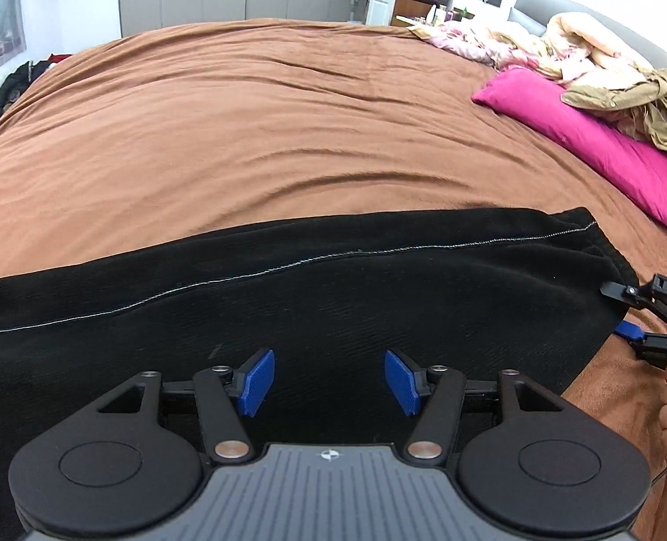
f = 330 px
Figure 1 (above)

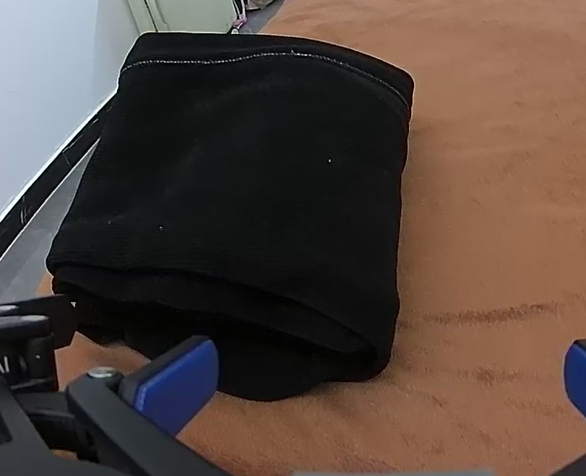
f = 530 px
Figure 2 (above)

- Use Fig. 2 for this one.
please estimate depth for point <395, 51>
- 25 in.
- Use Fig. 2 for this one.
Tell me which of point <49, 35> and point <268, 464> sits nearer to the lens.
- Point <268, 464>.
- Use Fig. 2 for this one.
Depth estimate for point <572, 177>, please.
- 16 in.
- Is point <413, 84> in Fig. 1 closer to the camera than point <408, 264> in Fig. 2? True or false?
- False.
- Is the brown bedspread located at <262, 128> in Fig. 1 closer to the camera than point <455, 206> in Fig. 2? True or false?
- True.
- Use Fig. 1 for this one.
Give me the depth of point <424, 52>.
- 32 in.
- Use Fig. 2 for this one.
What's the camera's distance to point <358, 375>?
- 13 in.
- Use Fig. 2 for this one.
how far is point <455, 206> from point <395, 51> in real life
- 11 in.
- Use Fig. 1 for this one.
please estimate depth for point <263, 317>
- 8 in.
